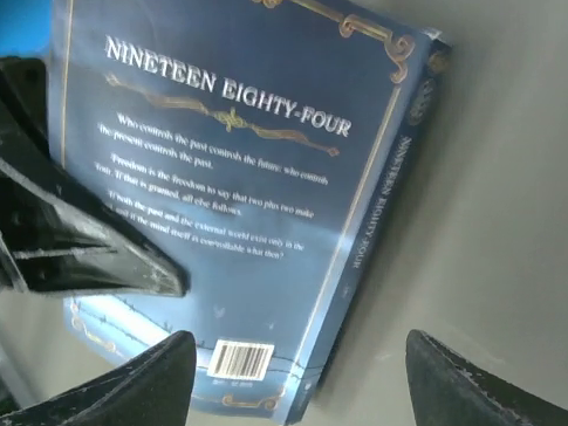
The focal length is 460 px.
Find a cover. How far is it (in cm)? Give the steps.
Position in the image: (245, 125)
Endpoints: (49, 124), (374, 240)
Span in the image = sqrt((374 - 49)^2 + (240 - 124)^2) = 345 px
Real span: about 14.8 cm
Depth = focal length * real span / span in the image = 460 * 14.8 / 345 = 19.7 cm
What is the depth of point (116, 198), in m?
0.197
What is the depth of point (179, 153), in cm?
18.8
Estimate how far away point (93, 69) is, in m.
0.172
